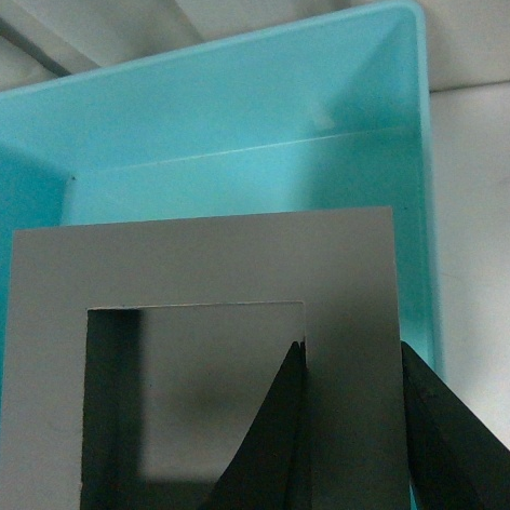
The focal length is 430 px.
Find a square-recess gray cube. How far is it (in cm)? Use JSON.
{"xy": [152, 329], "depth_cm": 10.9}
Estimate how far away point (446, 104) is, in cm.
28.7
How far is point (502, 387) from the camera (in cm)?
24.2
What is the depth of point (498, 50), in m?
0.249
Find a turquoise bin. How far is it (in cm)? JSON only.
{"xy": [297, 116], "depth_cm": 28.4}
